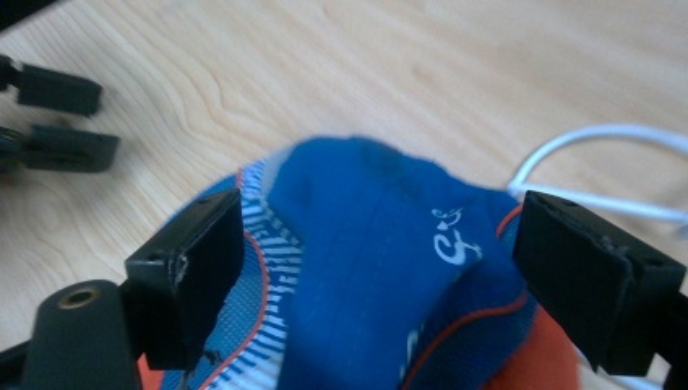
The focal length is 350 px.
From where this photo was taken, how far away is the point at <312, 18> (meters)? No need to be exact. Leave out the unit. 0.26
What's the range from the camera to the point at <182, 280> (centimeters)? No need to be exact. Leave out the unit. 6
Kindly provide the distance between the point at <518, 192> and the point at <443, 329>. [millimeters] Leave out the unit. 98
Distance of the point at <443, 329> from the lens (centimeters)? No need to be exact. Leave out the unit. 13
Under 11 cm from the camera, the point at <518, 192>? no
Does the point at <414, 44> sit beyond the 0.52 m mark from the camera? no
